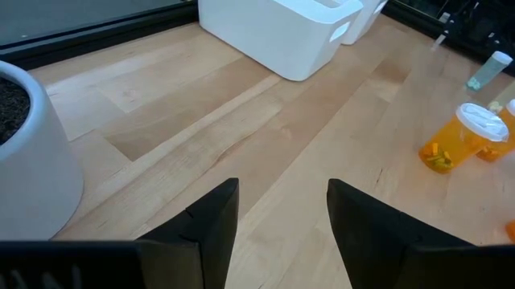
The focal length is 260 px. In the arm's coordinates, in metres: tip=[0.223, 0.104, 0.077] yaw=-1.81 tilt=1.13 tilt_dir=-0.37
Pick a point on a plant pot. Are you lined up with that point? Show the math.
Plant pot: pixel (42, 181)
Spot straight below the gripper: (241, 263)
Gap right in the picture ≈ -0.112 m
Gap up in the picture ≈ 0.016 m
Picture right, in the arm's axes = (cos(yaw), sin(yaw)) = (cos(-1.81), sin(-1.81)) = (-0.237, -0.972)
Picture up, in the arm's axes = (-sin(yaw), cos(yaw)) = (0.972, -0.237)
Move = gap right × picture right + gap up × picture up = -0.112 × (-0.237, -0.972) + 0.016 × (0.972, -0.237) = (0.042, 0.105) m
Target = tip + move = (0.223, 0.104) + (0.042, 0.105) = (0.265, 0.209) m
Distance to move = √(0.042² + 0.105²) = 0.113 m
Lined up (within 0.02 m)? 0.113 ≥ 0.02, so no
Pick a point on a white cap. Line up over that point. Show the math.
White cap: pixel (478, 119)
Spot straight below the gripper: (241, 263)
Gap right in the picture ≈ 0.204 m
Gap up in the picture ≈ 0.123 m
Picture right, in the arm's axes = (cos(yaw), sin(yaw)) = (cos(-1.81), sin(-1.81)) = (-0.237, -0.972)
Picture up, in the arm's axes = (-sin(yaw), cos(yaw)) = (0.972, -0.237)
Move = gap right × picture right + gap up × picture up = 0.204 × (-0.237, -0.972) + 0.123 × (0.972, -0.237) = (0.071, -0.227) m
Target = tip + move = (0.223, 0.104) + (0.071, -0.227) = (0.294, -0.123) m
Distance to move = √(0.071² + (-0.227)²) = 0.238 m
Already lined up (within 0.02 m)? 0.238 ≥ 0.02, so no
